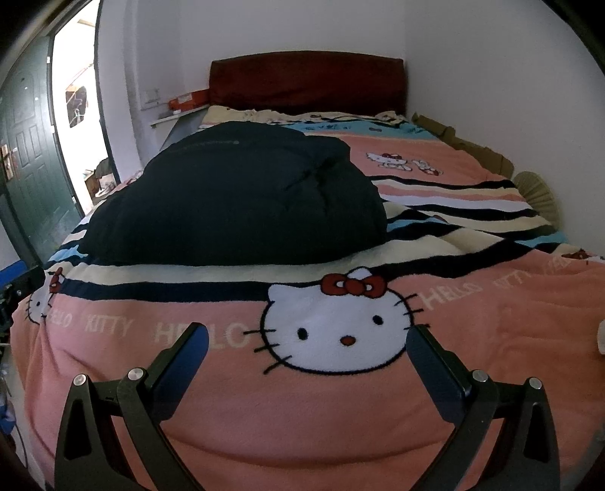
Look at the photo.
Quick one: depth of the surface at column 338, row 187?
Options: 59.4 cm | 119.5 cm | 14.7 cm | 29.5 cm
29.5 cm

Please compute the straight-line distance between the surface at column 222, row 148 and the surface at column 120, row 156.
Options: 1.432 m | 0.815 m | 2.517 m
1.432 m

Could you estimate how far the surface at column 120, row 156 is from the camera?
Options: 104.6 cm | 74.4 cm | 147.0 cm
104.6 cm

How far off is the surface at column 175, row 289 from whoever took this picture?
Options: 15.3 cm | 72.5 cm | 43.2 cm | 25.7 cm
25.7 cm

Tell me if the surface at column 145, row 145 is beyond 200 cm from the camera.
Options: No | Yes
No

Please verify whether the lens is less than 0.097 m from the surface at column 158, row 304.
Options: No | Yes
No

